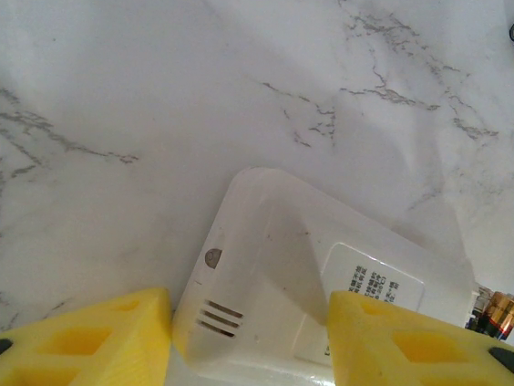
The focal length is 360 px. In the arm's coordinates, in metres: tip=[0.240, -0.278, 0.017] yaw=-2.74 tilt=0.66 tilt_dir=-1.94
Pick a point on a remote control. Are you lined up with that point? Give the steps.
Remote control: pixel (276, 271)
Going straight down, the gripper lands at: (251, 307)
Gap right in the picture ≈ 0.002 m
Gap up in the picture ≈ 0.011 m
Picture right, in the arm's axes = (cos(yaw), sin(yaw)) = (cos(-2.74), sin(-2.74)) = (-0.920, -0.391)
Picture up, in the arm's axes = (-sin(yaw), cos(yaw)) = (0.391, -0.920)
Move = gap right * picture right + gap up * picture up = 0.002 * (-0.920, -0.391) + 0.011 * (0.391, -0.920) = (0.002, -0.011) m
Target = tip + move = (0.240, -0.278) + (0.002, -0.011) = (0.242, -0.289) m
Length of the move = sqrt(0.002^2 + (-0.011)^2) = 0.011 m
Lined up (within 0.02 m)? 0.011 < 0.02, so yes
